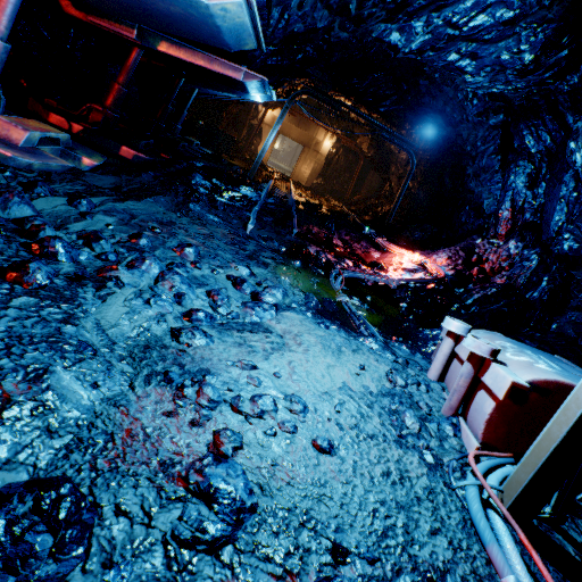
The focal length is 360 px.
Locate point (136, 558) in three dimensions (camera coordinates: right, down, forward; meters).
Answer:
(-0.46, 0.81, 1.12)

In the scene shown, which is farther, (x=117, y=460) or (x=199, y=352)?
(x=199, y=352)

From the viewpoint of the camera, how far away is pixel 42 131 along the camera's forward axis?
412 cm

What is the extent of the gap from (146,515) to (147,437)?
13.8 inches

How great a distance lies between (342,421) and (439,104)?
9761 millimetres

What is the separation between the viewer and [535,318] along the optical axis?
5600 mm

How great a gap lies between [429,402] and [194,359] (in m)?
1.95

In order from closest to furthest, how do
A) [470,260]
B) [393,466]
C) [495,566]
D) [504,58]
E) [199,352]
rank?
[495,566], [393,466], [199,352], [504,58], [470,260]

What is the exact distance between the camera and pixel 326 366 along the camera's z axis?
2778 mm

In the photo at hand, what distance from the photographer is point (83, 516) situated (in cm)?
115

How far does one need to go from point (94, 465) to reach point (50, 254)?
5.40ft

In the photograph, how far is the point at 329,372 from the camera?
2737 millimetres

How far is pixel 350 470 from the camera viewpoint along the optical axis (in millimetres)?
1824

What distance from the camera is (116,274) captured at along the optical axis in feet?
8.53

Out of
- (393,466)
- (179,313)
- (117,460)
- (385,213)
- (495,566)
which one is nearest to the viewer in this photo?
(117,460)

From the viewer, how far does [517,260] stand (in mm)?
6809

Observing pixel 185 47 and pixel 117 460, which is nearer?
pixel 117 460

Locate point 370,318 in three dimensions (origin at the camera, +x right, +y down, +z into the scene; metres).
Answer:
(1.09, 0.39, 4.87)

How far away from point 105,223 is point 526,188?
8035 mm

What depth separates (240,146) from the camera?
865 inches

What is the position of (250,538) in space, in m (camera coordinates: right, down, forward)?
(-0.14, 0.90, 1.30)

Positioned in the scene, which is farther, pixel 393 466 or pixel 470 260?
pixel 470 260

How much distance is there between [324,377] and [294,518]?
1215 millimetres
